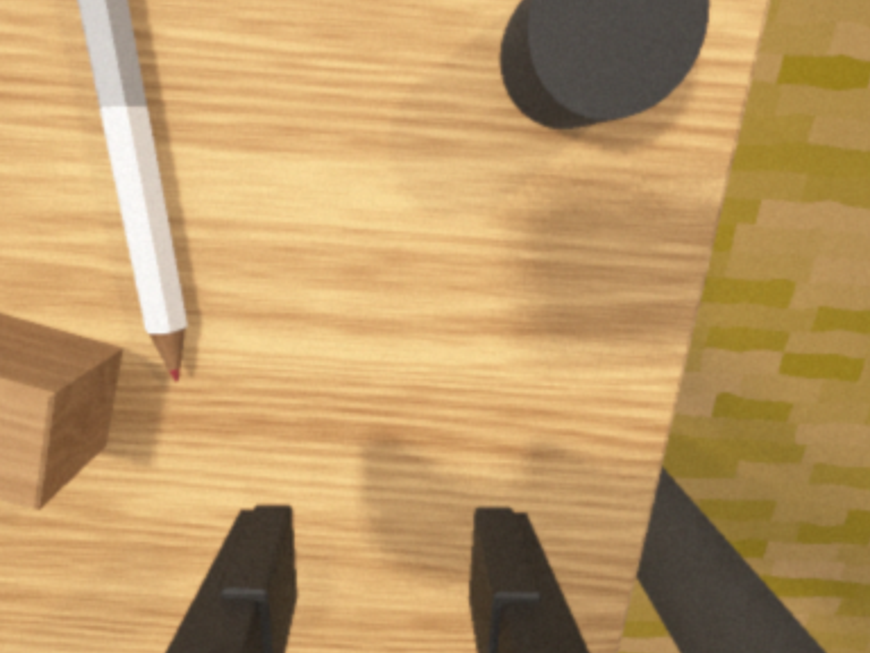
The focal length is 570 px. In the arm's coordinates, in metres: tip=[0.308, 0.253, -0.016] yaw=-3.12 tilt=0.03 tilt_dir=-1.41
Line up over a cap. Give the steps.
Cap: pixel (606, 26)
Spot straight below the gripper: (387, 439)
Error right in the image ~ 0.038 m
Error up in the image ~ 0.098 m
Image right, in the arm's axes = (cos(yaw), sin(yaw)) = (cos(-3.12), sin(-3.12)) = (-1.000, -0.022)
Image up, in the arm's axes = (-sin(yaw), cos(yaw)) = (0.022, -1.000)
Move = error right * image right + error up * image up = 0.038 * (-1.000, -0.022) + 0.098 * (0.022, -1.000) = (-0.036, -0.099) m
New position = tip + move = (0.308, 0.253) + (-0.036, -0.099) = (0.272, 0.154) m
Length of the move = sqrt((-0.036)**2 + (-0.099)**2) = 0.105 m
Lined up to begin with (within 0.02 m)? 0.105 >= 0.02, so no
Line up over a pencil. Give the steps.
Pencil: pixel (114, 66)
Spot straight below the gripper: (387, 439)
Error right in the image ~ -0.060 m
Error up in the image ~ 0.093 m
Image right, in the arm's axes = (cos(yaw), sin(yaw)) = (cos(-3.12), sin(-3.12)) = (-1.000, -0.022)
Image up, in the arm's axes = (-sin(yaw), cos(yaw)) = (0.022, -1.000)
Move = error right * image right + error up * image up = -0.060 * (-1.000, -0.022) + 0.093 * (0.022, -1.000) = (0.062, -0.092) m
New position = tip + move = (0.308, 0.253) + (0.062, -0.092) = (0.370, 0.161) m
Length of the move = sqrt(0.062**2 + (-0.092)**2) = 0.111 m
Lined up to begin with (within 0.02 m)? 0.111 >= 0.02, so no
